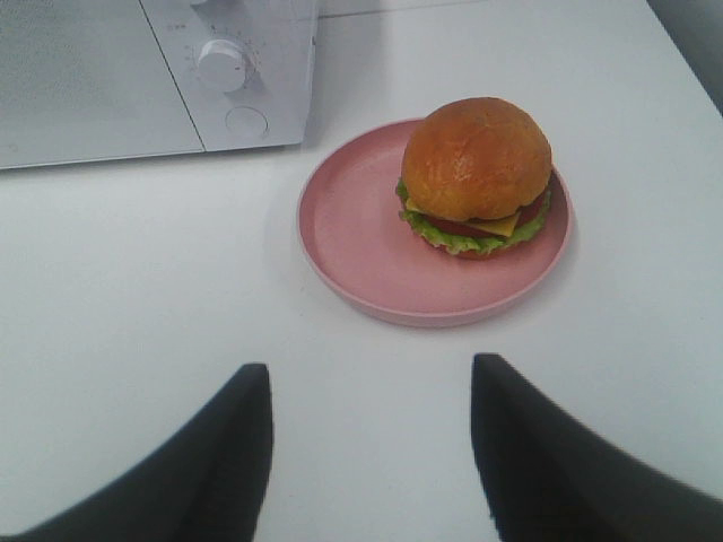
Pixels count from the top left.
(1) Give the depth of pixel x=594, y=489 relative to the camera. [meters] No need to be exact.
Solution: about 0.07 meters
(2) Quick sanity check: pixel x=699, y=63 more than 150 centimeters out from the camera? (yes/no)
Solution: no
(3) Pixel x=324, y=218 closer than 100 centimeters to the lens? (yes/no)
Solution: yes
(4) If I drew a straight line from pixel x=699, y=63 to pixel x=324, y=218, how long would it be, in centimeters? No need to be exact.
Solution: about 48 centimeters
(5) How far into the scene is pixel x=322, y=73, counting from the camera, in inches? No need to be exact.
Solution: about 24 inches
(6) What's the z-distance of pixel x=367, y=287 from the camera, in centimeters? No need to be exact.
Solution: about 42 centimeters
